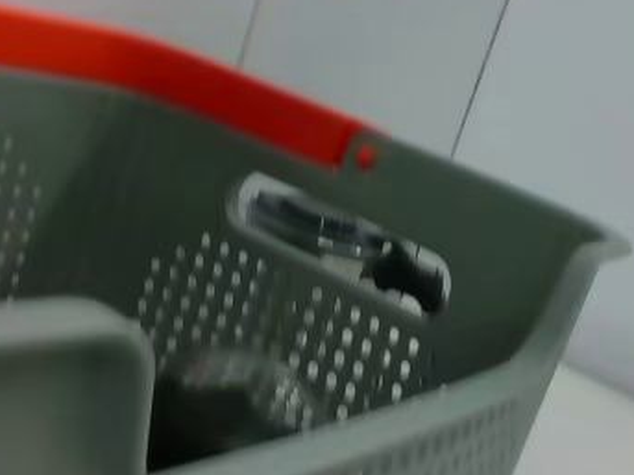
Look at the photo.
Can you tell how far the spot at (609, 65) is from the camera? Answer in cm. 93.1 centimeters.
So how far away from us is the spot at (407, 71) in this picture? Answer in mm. 948 millimeters.
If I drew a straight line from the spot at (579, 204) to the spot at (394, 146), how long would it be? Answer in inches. 20.7 inches.
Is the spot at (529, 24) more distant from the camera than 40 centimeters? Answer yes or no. Yes.
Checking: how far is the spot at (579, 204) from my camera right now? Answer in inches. 37.4 inches.
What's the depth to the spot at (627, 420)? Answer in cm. 86.1 centimeters.
